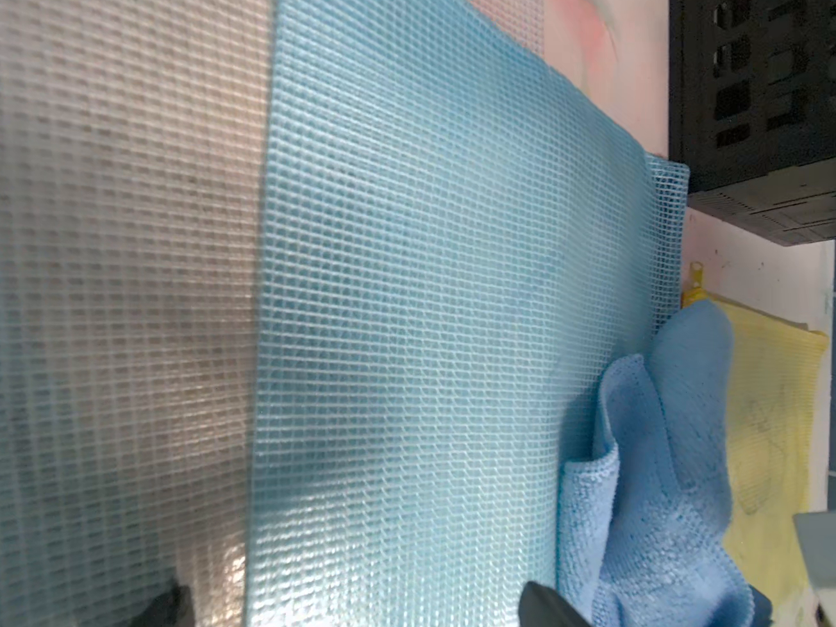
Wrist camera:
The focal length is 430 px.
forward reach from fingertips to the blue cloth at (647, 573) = 5.3cm
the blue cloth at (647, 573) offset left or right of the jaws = right 11.7cm
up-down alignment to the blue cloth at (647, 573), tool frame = down 6.7cm
